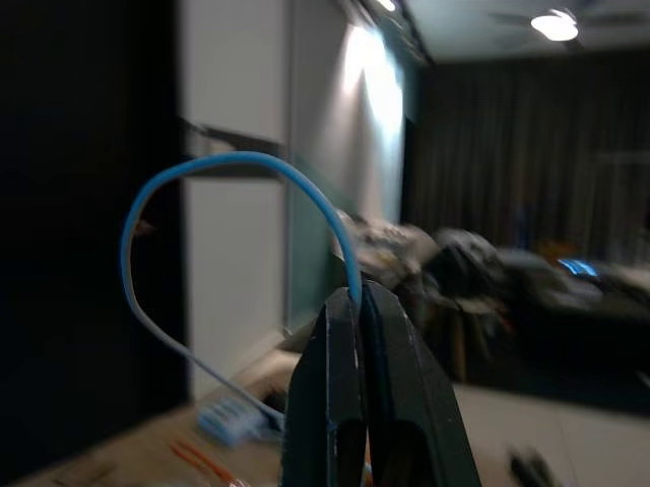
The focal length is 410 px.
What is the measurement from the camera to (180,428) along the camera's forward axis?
0.53m

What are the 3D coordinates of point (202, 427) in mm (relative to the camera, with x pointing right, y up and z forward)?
(-157, -241, 529)

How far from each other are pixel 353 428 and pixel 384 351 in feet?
0.05

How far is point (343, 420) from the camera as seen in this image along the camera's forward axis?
0.06 metres

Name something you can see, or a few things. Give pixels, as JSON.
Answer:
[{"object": "thin blue tube", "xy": [205, 159]}]

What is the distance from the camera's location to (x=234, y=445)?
49.2cm

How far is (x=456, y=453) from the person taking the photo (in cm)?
6.3

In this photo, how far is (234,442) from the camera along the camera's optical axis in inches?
19.37

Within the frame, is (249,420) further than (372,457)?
Yes

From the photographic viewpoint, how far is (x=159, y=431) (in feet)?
1.73

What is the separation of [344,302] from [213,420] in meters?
0.50

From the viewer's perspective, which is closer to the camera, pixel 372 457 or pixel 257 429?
pixel 372 457

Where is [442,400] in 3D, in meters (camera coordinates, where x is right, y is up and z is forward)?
(0.020, -0.028, 0.071)

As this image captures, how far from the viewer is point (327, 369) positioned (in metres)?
0.07

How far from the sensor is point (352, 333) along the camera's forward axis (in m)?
0.08

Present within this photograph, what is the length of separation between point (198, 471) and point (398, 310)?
466 millimetres
